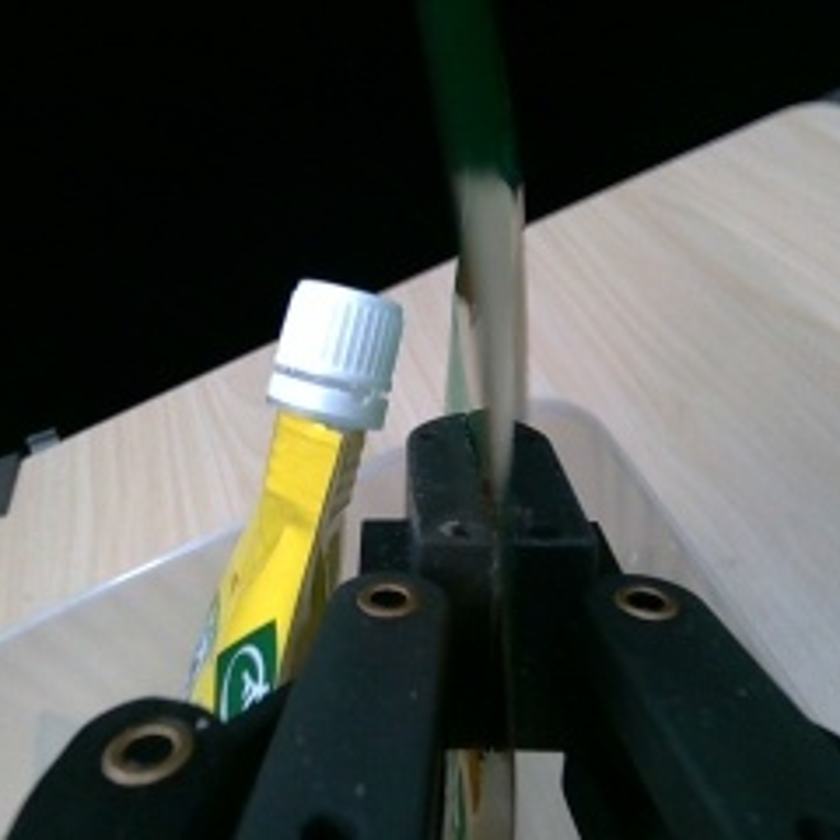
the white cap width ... 1.6 cm
